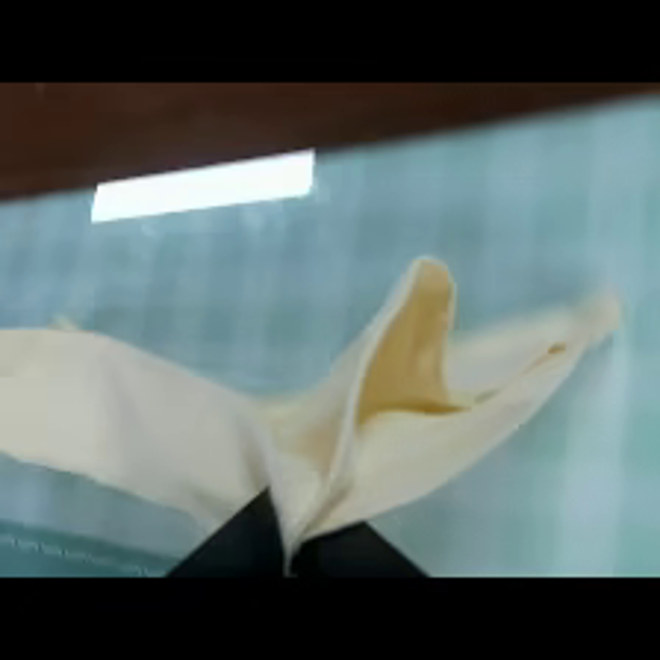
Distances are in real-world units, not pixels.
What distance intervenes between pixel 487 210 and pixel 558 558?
0.279 m

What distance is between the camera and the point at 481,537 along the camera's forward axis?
501mm

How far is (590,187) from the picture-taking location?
527 mm

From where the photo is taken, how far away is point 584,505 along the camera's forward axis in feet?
1.568

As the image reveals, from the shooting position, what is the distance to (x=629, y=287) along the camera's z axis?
0.497m

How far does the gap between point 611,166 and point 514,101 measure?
4.13 inches

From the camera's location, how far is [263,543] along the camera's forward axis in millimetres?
148

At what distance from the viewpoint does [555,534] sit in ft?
1.580

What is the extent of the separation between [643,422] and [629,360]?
45 millimetres

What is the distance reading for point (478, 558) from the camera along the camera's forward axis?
1.637 ft

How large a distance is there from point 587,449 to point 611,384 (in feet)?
0.163

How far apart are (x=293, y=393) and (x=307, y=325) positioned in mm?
64

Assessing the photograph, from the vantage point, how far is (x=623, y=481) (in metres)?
0.472

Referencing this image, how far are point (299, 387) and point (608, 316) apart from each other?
0.253m

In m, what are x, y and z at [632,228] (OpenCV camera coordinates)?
(0.258, -0.104, 0.507)

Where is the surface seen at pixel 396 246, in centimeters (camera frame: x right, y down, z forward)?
(9.6, -10.6, 59.1)

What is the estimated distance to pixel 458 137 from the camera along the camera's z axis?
1.938 ft

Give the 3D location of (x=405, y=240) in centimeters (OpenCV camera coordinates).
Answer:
(10.3, -11.0, 58.9)
